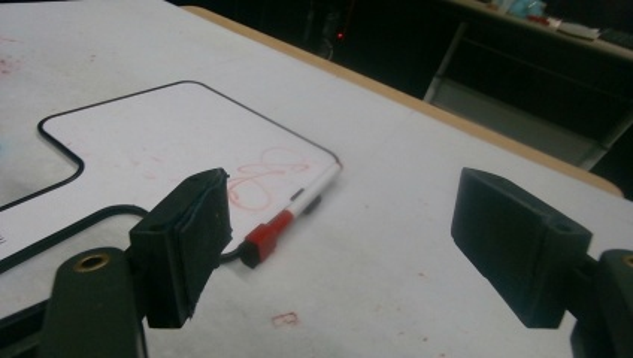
1. Does the spot at pixel <562, 49> lie beyond 2000 millimeters of the camera?
nope
2. Could you work out the distance between the whiteboard @ <172, 140> and the marker @ <287, 215> in millimeters?
Close to 124 millimeters.
3. how much deeper in the frame is the whiteboard @ <172, 140> than the marker @ <287, 215>
Give it in millimeters.
Estimated 45 millimeters.
4. What depth does the camera see the spot at pixel <409, 340> at in millimeters?
Close to 183 millimeters.
5. Check whether the distance from the camera to the spot at pixel <79, 196> is below 500 millimeters.
yep
6. Less than 320 millimeters from the camera: is that where the spot at pixel <290, 308> is?
yep
